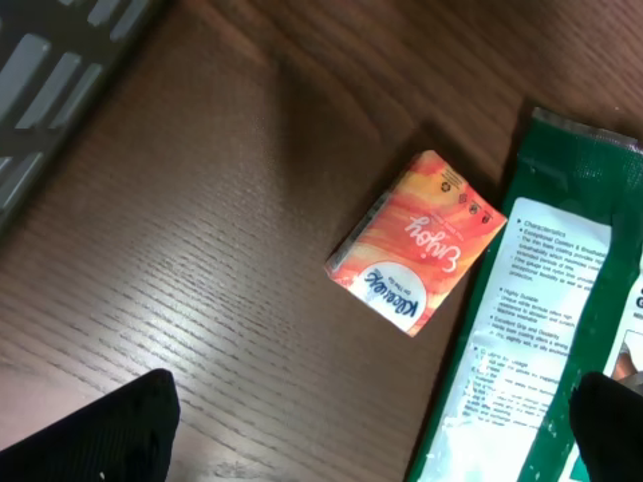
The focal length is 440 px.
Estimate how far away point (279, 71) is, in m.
0.205
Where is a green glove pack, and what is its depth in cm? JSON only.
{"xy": [618, 255], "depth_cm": 21.8}
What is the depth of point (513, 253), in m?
0.219
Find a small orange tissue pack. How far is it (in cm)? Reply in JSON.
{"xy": [430, 225], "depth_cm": 20.1}
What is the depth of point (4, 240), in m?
0.195
